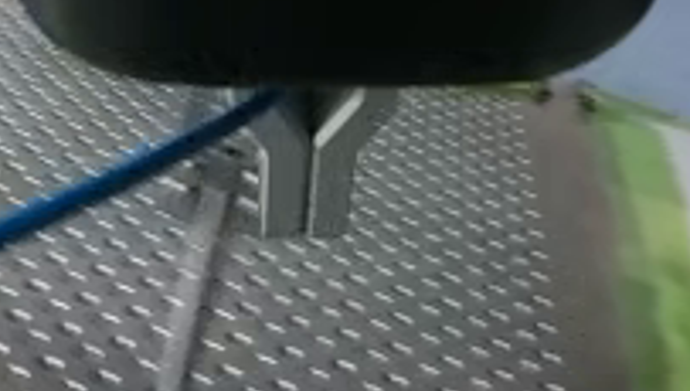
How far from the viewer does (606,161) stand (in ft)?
2.01

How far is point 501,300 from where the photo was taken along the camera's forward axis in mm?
453

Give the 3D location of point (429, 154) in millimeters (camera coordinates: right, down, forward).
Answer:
(45, -22, 564)

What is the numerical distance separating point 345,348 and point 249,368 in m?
0.04

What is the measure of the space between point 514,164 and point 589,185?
4.0cm

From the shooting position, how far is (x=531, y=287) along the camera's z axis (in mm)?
468

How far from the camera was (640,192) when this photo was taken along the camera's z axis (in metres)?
0.58

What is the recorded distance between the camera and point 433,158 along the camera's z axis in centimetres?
56.2

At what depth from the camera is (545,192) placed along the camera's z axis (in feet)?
1.83

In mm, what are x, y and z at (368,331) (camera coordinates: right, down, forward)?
(9, 53, 409)

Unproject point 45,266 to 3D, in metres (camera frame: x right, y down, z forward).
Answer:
(-0.116, 0.028, 0.393)

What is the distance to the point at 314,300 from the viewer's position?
41.8cm

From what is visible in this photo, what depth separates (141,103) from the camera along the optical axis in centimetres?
53.7

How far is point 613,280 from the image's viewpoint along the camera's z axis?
492 mm
